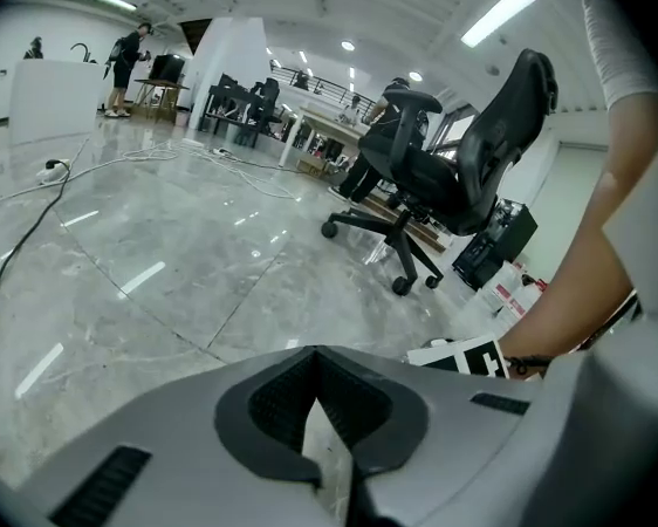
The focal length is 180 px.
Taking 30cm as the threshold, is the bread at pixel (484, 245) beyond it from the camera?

Can't see any bread.

Guess how far the office chair at pixel (436, 173) is from the lens. In cm, please. Round it.

54cm.

